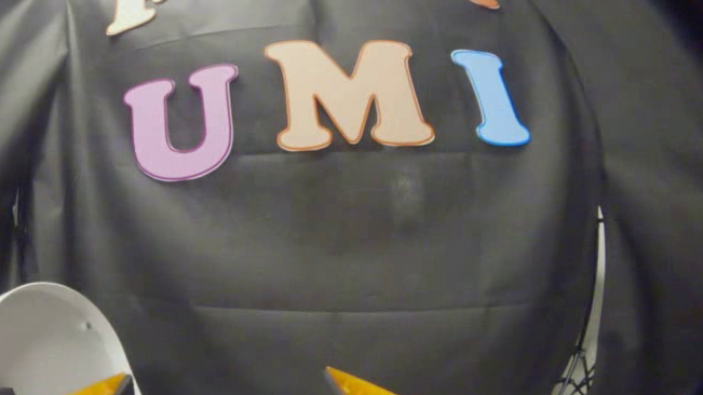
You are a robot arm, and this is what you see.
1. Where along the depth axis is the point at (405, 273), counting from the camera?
Depth: 67.1 cm.
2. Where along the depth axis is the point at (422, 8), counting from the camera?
Depth: 84.1 cm.
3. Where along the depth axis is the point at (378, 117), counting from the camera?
Depth: 74.8 cm.
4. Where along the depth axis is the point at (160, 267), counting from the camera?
Depth: 64.9 cm.
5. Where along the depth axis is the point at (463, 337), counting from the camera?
Depth: 65.2 cm.
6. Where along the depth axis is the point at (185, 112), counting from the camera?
Depth: 74.3 cm.
